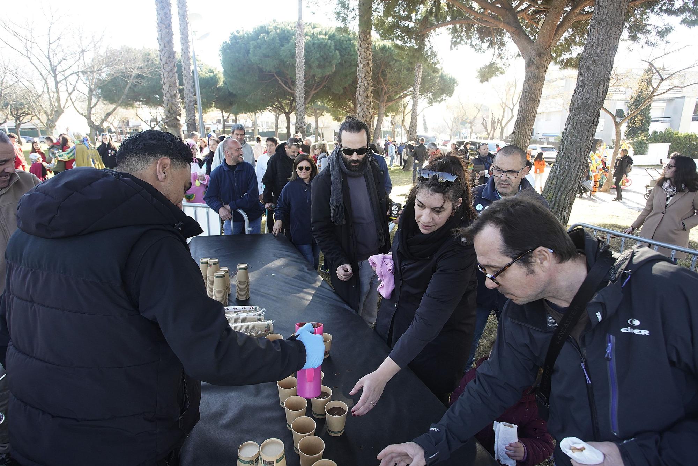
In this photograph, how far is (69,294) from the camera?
1093mm

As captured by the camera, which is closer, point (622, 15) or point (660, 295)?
point (660, 295)

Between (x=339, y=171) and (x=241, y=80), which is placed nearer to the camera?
(x=339, y=171)

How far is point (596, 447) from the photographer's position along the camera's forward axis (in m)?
1.09

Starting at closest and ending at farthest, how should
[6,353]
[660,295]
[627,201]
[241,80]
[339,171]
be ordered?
1. [660,295]
2. [6,353]
3. [339,171]
4. [627,201]
5. [241,80]

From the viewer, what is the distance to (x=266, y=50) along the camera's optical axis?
64.6 ft

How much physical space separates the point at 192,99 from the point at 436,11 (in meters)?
9.75

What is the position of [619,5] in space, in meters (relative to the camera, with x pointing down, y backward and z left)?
(-2.86, -4.78, -3.42)

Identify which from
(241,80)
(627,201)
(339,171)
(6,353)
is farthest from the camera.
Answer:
(241,80)

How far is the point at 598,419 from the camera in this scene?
1.16m

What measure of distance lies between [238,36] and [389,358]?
22.2 m

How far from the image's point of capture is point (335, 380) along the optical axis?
175cm

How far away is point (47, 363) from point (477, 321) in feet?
9.29

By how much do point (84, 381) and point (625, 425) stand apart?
1587 mm

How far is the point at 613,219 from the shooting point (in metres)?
9.61

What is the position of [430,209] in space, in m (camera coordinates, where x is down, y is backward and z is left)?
(-0.12, -1.99, -0.43)

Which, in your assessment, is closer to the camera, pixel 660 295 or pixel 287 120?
pixel 660 295

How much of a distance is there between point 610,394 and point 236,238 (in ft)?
12.4

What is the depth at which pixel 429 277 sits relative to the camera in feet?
6.52

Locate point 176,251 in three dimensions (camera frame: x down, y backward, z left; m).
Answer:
(0.06, -1.15, 0.52)

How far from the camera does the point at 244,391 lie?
1701 mm

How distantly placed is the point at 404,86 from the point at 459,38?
570 inches

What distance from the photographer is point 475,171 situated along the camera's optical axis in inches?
350
